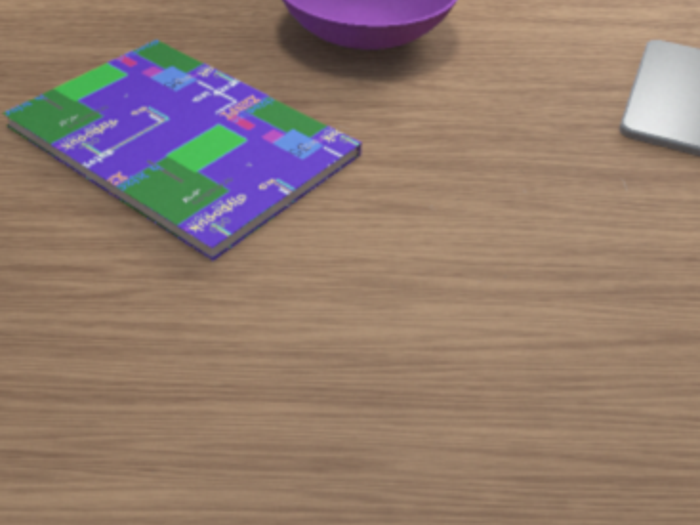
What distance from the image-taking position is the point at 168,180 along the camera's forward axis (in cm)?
52.6

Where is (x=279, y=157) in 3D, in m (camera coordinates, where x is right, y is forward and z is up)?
(-0.048, 0.549, 0.071)

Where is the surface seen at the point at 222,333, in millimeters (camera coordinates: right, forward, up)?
(-71, 449, -39)

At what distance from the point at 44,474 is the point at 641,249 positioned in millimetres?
371

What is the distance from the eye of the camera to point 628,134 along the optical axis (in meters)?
0.601

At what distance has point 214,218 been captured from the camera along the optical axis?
501mm

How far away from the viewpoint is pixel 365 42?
2.114ft

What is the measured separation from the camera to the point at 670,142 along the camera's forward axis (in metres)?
0.591

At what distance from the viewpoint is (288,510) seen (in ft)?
1.225

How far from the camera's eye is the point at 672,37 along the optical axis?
0.719m

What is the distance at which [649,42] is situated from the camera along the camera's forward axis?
0.693m
